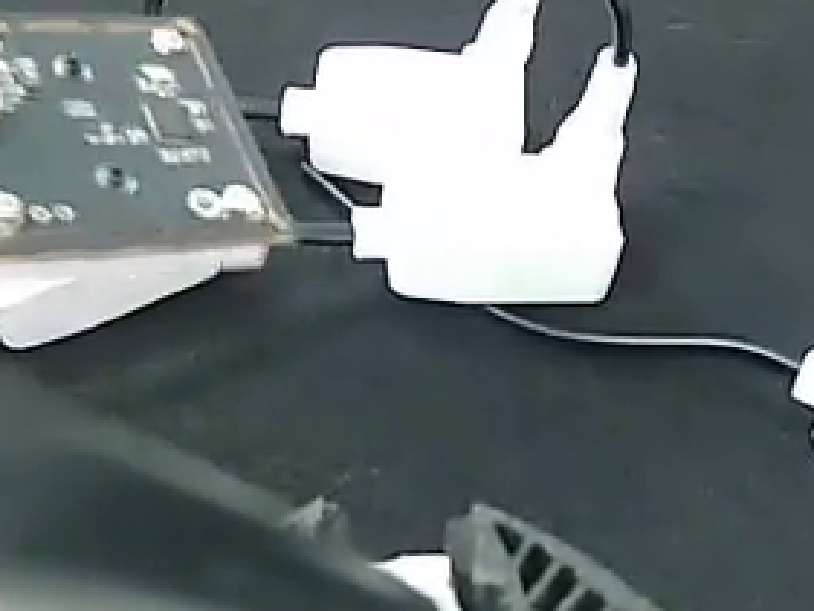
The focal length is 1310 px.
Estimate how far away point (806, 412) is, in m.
0.272
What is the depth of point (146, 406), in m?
0.268
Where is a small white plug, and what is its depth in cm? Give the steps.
Location: (464, 230)
Opposite edges: (392, 176), (618, 176)
Size in pixels = 618 - 392 = 226 px
Physical size ~ 4.9 cm
Depth = focal length * physical size / size in pixels = 1310 * 4.9 / 226 = 28.4 cm
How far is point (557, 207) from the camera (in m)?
0.275
